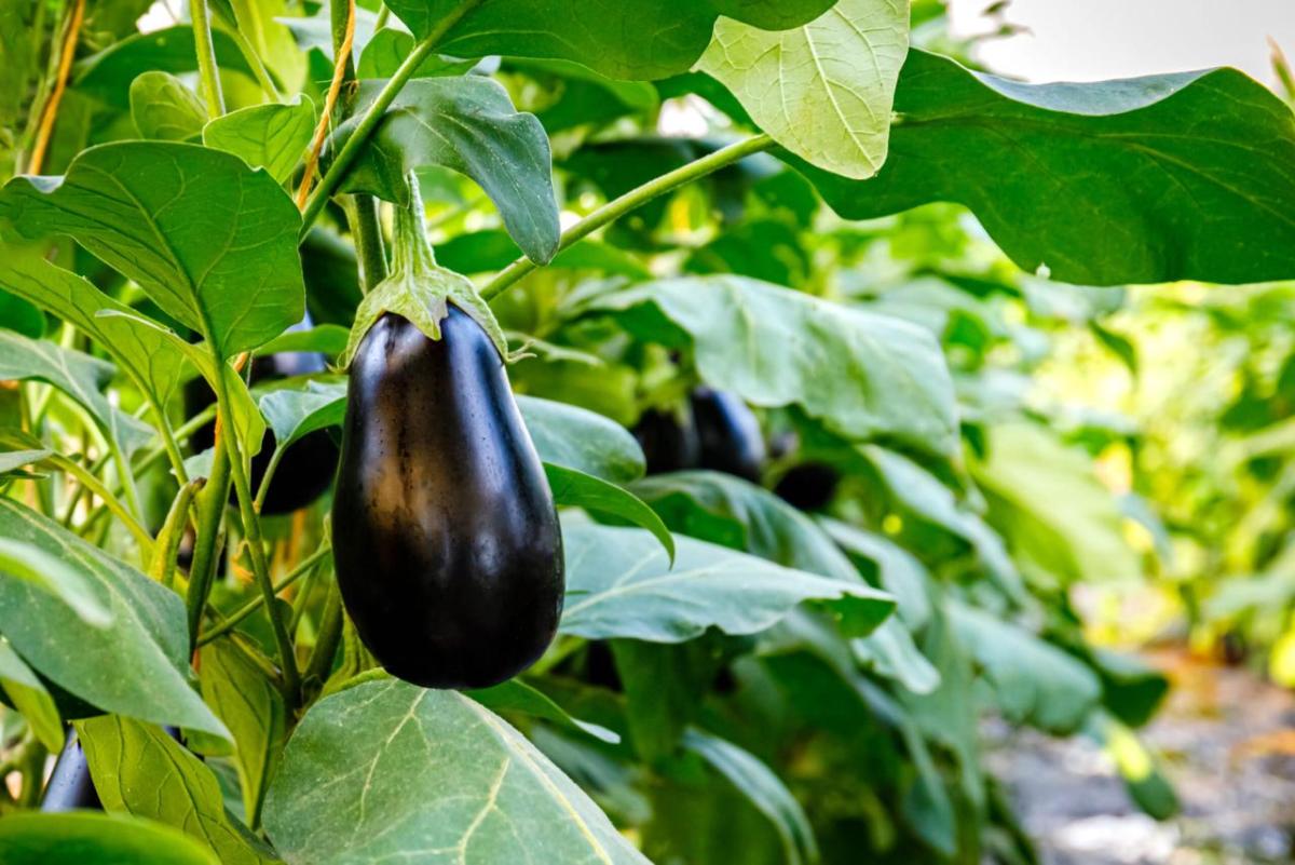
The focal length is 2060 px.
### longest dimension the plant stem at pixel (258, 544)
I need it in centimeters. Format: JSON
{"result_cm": 13.7}

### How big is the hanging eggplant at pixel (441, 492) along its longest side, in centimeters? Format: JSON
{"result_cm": 18.7}

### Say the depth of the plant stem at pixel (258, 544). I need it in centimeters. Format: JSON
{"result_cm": 85.0}

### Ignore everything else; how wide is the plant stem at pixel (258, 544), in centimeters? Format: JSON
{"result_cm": 0.6}

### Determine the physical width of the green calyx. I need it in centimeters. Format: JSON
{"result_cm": 5.8}

